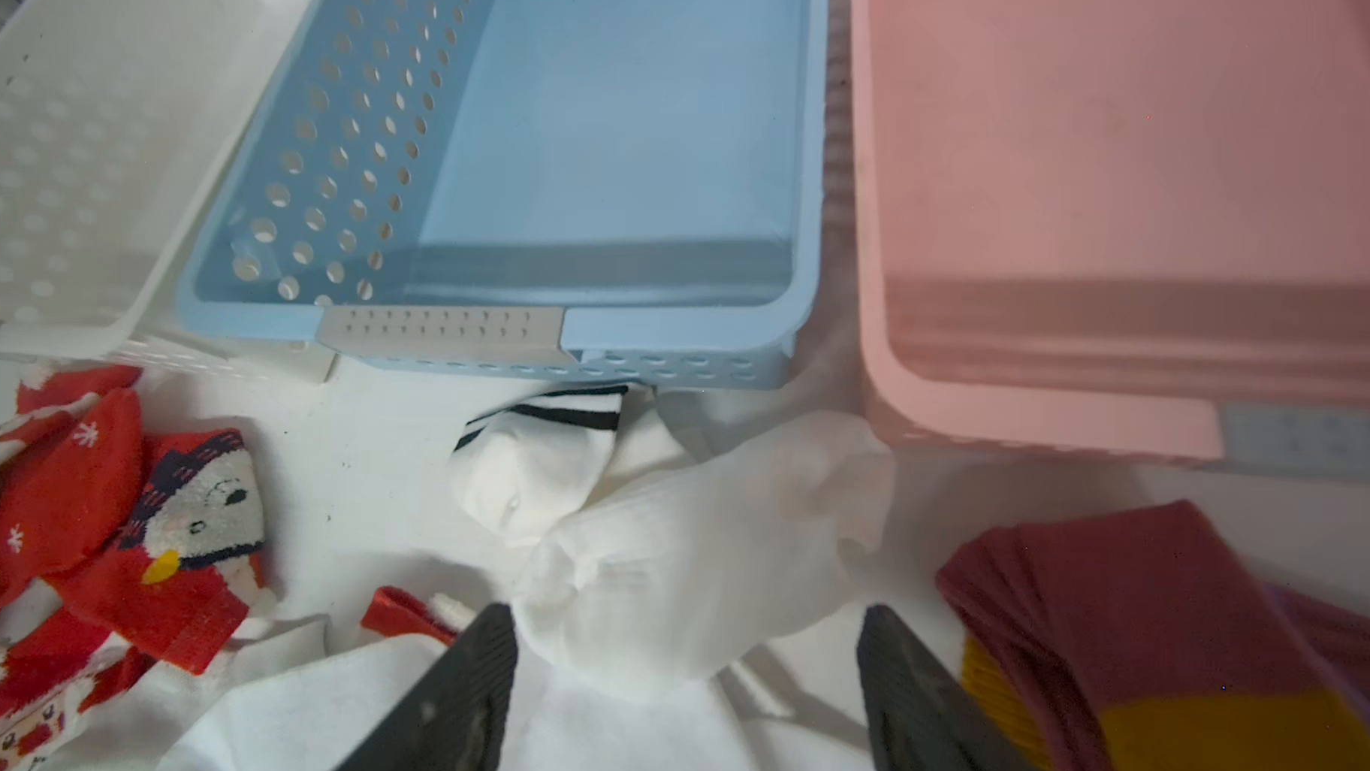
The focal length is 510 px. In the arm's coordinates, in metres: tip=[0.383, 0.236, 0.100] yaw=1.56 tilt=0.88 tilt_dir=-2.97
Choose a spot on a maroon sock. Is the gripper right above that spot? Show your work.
Maroon sock: pixel (1169, 600)
Where the gripper would land: (722, 614)
Error right in the picture ≈ 0.108 m
Error up in the picture ≈ 0.005 m
Picture right, in the arm's axes = (cos(yaw), sin(yaw)) = (cos(1.56), sin(1.56)) = (0.011, 1.000)
Picture up, in the arm's axes = (-sin(yaw), cos(yaw)) = (-1.000, 0.011)
Move = error right · picture right + error up · picture up = 0.108 · (0.011, 1.000) + 0.005 · (-1.000, 0.011) = (-0.004, 0.108) m
New position = tip + move = (0.383, 0.236) + (-0.004, 0.108) = (0.379, 0.344) m
Distance to move = √((-0.004)² + 0.108²) = 0.108 m
Lined up (within 0.02 m)? 0.108 ≥ 0.02, so no
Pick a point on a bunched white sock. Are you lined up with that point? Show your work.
Bunched white sock: pixel (694, 545)
Where the gripper would land: (722, 614)
Error right in the picture ≈ -0.008 m
Error up in the picture ≈ 0.017 m
Picture right, in the arm's axes = (cos(yaw), sin(yaw)) = (cos(1.56), sin(1.56)) = (0.011, 1.000)
Picture up, in the arm's axes = (-sin(yaw), cos(yaw)) = (-1.000, 0.011)
Move = error right · picture right + error up · picture up = -0.008 · (0.011, 1.000) + 0.017 · (-1.000, 0.011) = (-0.017, -0.008) m
New position = tip + move = (0.383, 0.236) + (-0.017, -0.008) = (0.366, 0.228) m
Distance to move = √((-0.017)² + (-0.008)²) = 0.019 m
Lined up (within 0.02 m)? 0.019 < 0.02, so yes
